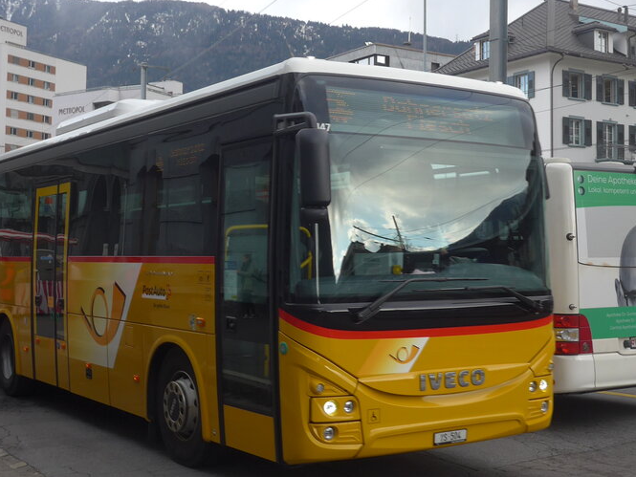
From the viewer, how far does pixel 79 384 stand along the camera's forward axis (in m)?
10.0

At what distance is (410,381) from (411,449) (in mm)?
455

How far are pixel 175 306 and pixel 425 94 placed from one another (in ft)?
8.63

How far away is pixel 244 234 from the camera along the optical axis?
701cm

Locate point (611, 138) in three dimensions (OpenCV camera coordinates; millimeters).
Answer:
(16449, -5623, 54482)

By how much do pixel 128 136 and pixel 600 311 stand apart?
4.83 m

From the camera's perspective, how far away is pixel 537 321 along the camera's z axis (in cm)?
740

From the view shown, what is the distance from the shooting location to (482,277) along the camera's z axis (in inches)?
276

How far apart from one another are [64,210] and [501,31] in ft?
22.2

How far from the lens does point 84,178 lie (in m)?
10.0

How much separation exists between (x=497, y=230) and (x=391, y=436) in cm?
170

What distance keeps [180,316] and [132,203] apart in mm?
1542

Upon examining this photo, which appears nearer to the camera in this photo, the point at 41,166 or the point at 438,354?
the point at 438,354

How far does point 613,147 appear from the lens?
54307mm

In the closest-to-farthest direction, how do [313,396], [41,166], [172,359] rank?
[313,396] → [172,359] → [41,166]

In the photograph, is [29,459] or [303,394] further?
[29,459]

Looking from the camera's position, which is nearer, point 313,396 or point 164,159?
point 313,396

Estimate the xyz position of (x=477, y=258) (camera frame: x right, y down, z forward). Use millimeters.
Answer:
(1141, 143, 7003)

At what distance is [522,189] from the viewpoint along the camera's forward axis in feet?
24.2

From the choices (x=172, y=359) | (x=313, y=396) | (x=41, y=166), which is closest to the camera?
(x=313, y=396)

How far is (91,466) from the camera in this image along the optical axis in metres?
8.38

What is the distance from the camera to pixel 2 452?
902cm

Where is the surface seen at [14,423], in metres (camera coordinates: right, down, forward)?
(-3.19, 1.95, 10.56)
